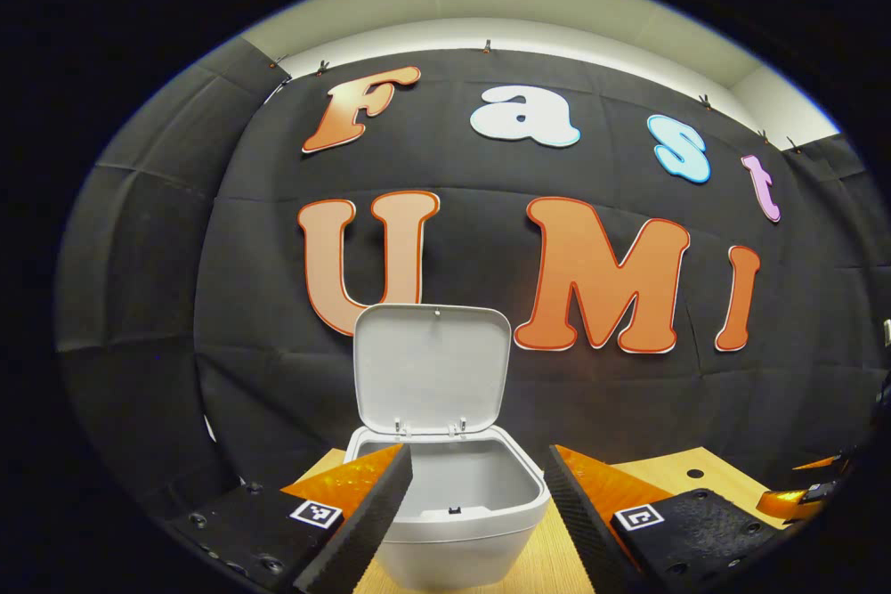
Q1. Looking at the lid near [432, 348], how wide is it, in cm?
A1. The estimated width of the lid near [432, 348] is 20.9 centimeters.

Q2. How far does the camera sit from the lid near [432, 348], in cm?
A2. From where the picture was taken, the lid near [432, 348] is about 36.8 centimeters away.

